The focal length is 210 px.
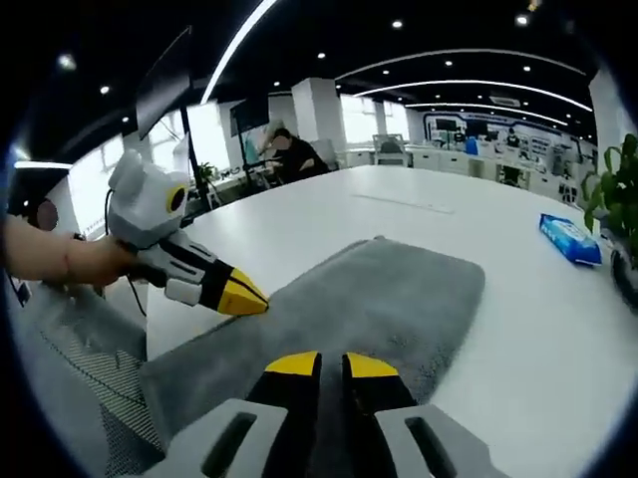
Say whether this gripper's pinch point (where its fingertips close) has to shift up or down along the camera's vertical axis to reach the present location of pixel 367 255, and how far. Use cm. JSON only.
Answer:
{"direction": "up", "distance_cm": 5.3}

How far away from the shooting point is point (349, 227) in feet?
1.280

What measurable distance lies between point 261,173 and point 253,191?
20.8cm

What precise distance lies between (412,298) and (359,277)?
0.208ft

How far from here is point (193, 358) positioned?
140 mm

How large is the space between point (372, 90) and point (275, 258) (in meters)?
5.740

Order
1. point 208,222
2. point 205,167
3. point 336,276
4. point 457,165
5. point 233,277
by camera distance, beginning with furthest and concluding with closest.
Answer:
point 205,167, point 457,165, point 208,222, point 336,276, point 233,277

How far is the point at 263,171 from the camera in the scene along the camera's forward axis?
6.589ft

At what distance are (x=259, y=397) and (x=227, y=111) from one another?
458.8 centimetres

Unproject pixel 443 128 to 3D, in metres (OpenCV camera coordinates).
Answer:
(2.878, -3.145, 4.028)

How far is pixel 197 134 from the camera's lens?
9.345 feet

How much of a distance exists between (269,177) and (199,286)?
2.124 m

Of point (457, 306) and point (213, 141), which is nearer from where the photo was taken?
point (457, 306)

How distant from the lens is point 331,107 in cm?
335.6

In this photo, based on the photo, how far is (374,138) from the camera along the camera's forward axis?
2.480m

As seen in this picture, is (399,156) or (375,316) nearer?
(375,316)

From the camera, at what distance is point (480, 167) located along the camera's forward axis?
7.399ft

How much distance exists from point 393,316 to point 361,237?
19.5cm

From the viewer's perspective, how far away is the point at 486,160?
1.978 meters

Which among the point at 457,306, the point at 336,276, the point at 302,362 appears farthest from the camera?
the point at 336,276

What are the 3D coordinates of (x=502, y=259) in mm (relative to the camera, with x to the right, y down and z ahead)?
(258, 8, 233)

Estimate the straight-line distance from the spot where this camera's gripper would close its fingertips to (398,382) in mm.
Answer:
57

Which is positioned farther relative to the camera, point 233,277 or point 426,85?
point 426,85

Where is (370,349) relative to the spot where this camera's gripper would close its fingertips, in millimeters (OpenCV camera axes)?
(20, 15, 16)

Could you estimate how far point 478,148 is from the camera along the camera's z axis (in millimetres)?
2077

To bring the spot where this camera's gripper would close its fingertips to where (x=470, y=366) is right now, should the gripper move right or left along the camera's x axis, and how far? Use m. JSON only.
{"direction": "right", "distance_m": 0.102}

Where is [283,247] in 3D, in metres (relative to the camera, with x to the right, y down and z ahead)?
(-0.076, -0.011, 0.351)
